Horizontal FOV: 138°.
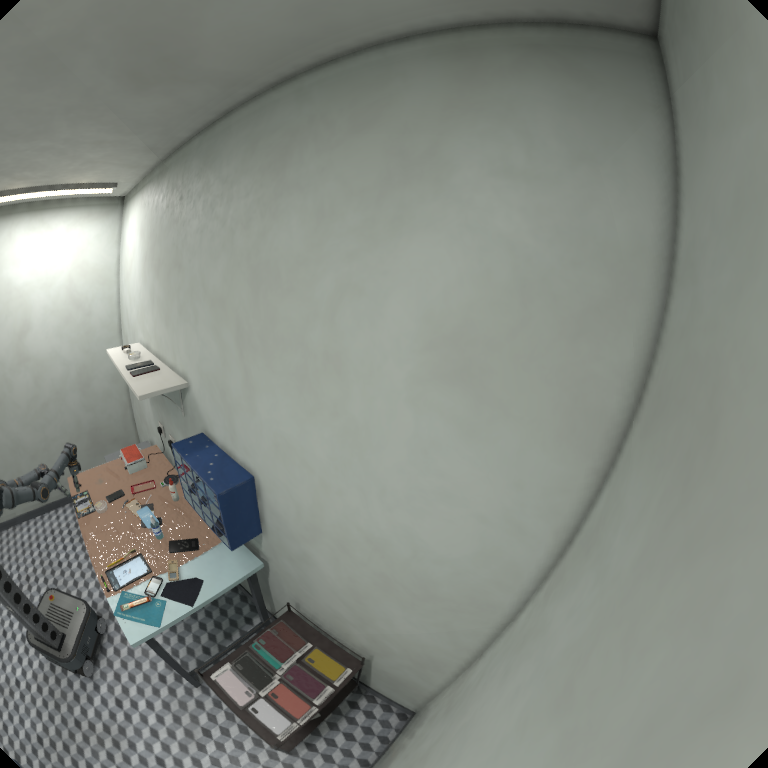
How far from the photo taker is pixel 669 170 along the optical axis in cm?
25.2

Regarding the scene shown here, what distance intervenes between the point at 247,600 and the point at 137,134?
2.535 meters

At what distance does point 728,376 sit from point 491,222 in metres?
0.399

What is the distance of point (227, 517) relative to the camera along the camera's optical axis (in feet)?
3.136

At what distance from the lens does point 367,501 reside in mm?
733

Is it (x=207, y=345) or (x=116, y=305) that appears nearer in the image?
(x=207, y=345)

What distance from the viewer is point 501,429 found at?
51.1cm

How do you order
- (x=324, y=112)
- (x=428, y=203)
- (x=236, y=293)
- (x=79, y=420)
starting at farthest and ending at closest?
(x=79, y=420) → (x=236, y=293) → (x=324, y=112) → (x=428, y=203)

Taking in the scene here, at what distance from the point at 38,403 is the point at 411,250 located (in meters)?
2.900

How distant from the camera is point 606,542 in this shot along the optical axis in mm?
293

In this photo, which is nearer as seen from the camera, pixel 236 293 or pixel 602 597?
pixel 602 597

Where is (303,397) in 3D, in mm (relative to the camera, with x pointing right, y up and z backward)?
(-199, -33, -771)

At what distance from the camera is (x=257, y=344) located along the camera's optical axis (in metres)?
0.834

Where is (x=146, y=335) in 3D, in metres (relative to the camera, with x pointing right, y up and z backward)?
(-1.395, 0.285, -1.498)

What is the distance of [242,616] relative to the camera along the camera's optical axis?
4.793ft

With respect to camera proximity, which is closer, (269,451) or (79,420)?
(269,451)

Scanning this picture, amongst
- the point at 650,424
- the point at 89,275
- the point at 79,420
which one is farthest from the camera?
the point at 79,420

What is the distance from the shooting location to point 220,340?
95.4 cm

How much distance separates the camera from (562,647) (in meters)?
0.235

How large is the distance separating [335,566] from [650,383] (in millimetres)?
967

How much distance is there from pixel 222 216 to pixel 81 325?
200.6cm

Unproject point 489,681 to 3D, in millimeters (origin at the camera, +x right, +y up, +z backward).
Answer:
(205, -577, -402)

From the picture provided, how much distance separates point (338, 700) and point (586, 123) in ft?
6.747
